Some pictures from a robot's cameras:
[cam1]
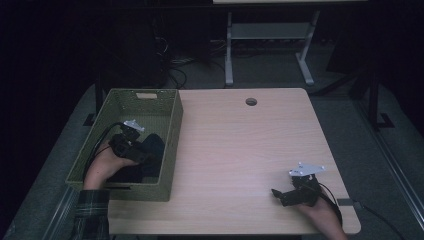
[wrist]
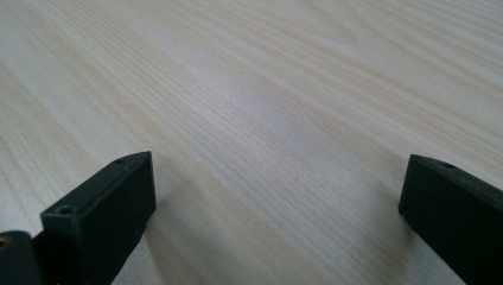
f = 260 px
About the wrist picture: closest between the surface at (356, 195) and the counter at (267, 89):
The surface at (356, 195).
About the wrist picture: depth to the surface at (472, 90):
0.12 metres.
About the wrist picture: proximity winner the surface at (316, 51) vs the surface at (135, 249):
The surface at (135, 249).
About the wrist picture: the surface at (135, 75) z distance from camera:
0.13 metres.
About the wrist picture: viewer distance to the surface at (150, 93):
0.12 metres.
